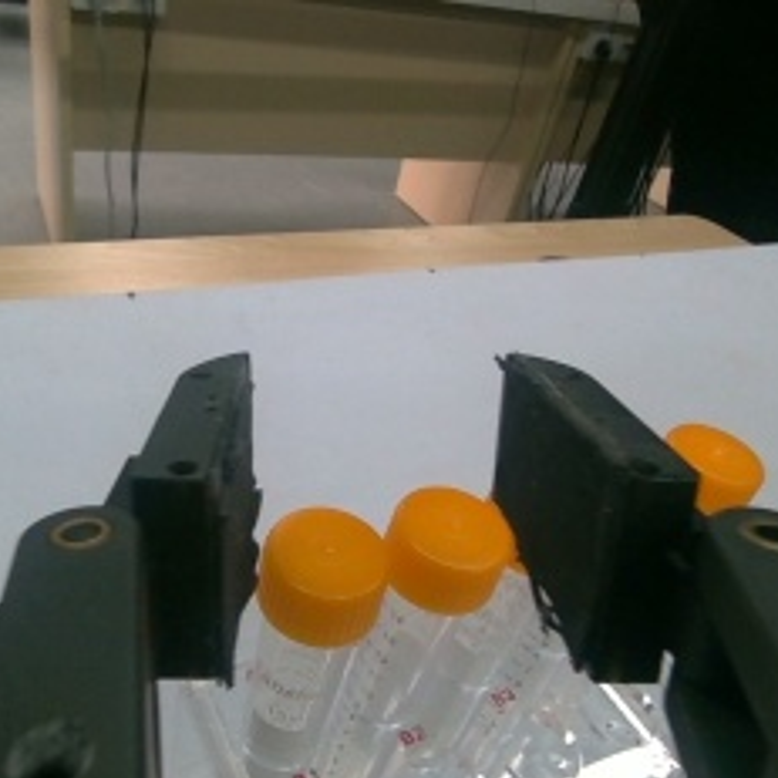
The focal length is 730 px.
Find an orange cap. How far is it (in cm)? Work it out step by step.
Pixel: (325, 554)
Endpoints: (321, 510), (321, 644)
Apparent size = 644 - 510 = 134 px
Physical size ≈ 2.2 cm
Distance from the camera = focal length × physical size / apparent size = 730 × 2.2 / 134 = 12.0 cm
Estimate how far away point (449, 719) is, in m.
0.154
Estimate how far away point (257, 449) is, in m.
0.317
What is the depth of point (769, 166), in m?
1.291
